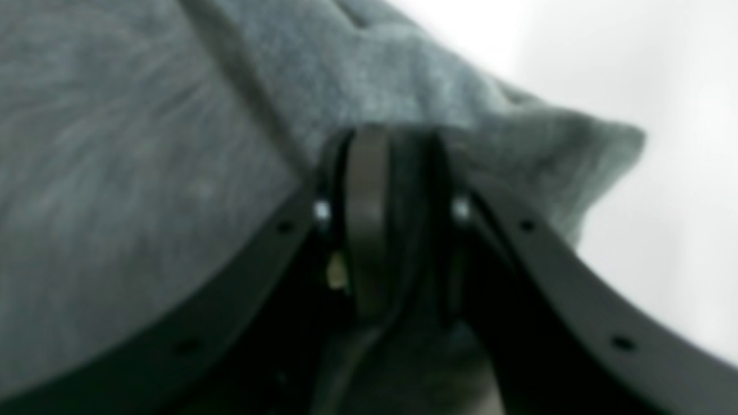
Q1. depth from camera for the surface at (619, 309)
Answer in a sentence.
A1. The surface at (619, 309) has a depth from the camera of 6.1 cm.

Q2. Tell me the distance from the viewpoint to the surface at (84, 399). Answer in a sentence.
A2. The distance from the camera to the surface at (84, 399) comes out to 5.3 cm.

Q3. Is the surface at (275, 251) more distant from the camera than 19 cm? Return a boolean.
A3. False

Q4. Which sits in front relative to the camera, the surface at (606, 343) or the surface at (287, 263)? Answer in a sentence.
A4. The surface at (606, 343) and the surface at (287, 263) differ in depth, and the closer of them is the surface at (606, 343).

